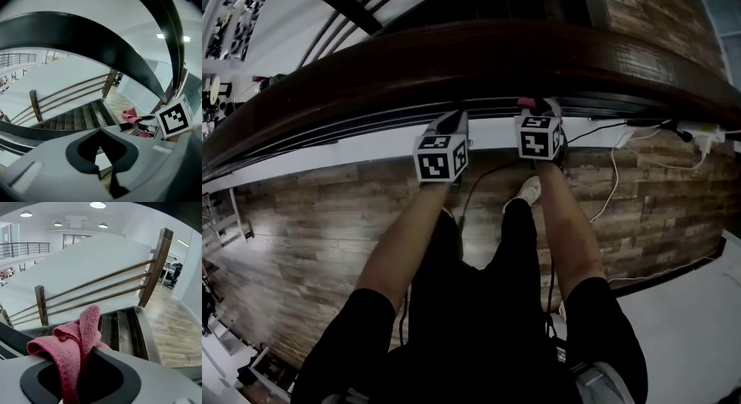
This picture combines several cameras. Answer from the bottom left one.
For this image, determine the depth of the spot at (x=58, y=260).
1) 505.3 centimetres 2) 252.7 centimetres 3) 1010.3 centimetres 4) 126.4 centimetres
4
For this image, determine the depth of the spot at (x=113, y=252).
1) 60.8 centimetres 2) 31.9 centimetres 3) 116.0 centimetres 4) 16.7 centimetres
3
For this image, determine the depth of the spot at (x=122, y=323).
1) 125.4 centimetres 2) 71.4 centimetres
1
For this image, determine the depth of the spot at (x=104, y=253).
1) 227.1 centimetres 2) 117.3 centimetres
2
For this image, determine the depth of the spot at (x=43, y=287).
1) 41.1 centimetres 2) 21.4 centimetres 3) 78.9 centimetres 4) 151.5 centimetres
4
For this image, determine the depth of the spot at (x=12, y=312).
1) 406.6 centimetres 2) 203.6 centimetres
2
